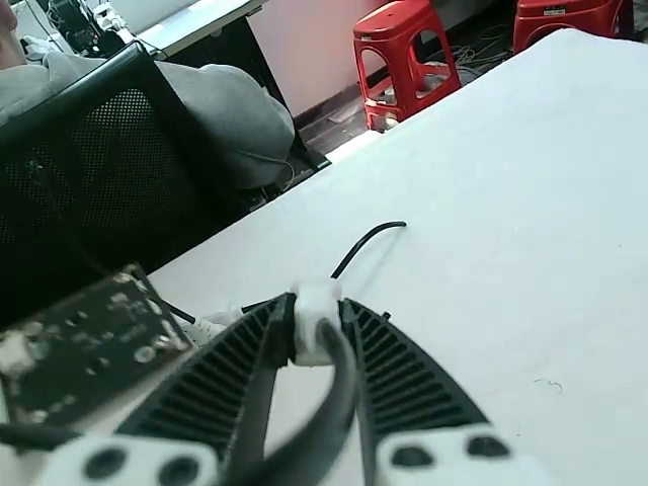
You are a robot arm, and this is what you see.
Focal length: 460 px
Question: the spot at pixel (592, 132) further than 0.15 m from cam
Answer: Yes

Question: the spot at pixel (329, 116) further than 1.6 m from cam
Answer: Yes

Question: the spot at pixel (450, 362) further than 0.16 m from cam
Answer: Yes

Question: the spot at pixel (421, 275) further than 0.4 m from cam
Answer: No

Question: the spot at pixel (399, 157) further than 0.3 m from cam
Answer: Yes

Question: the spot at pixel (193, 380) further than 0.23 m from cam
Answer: No

